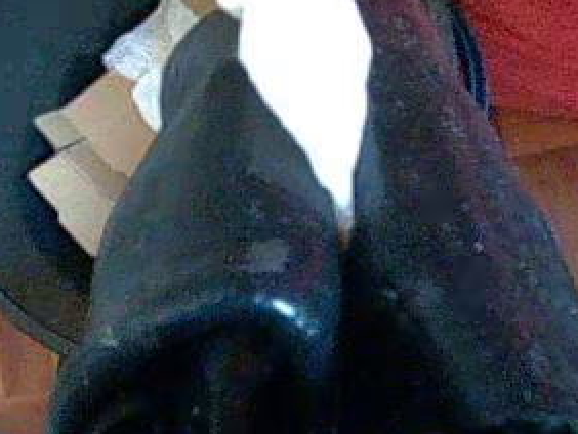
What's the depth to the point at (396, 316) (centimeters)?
Around 5.8 cm.
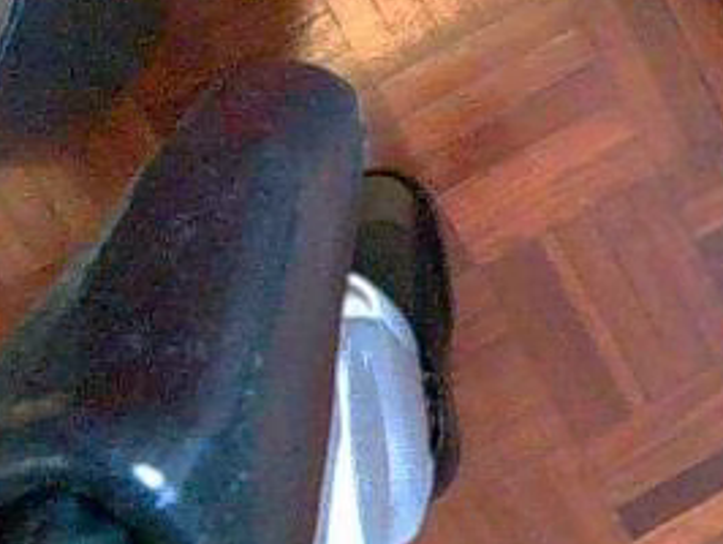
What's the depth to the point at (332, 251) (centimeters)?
Around 8.3 cm.
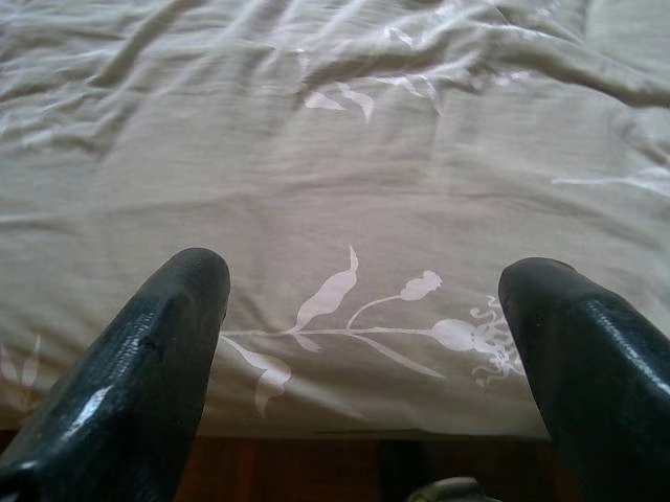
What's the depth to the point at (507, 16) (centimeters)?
Around 36.7 cm.
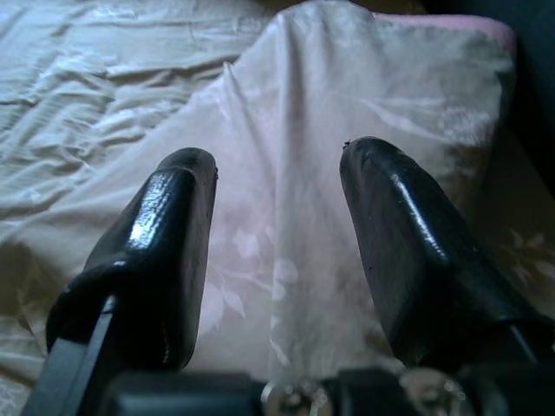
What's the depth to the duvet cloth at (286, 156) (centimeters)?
Around 32.7 cm.
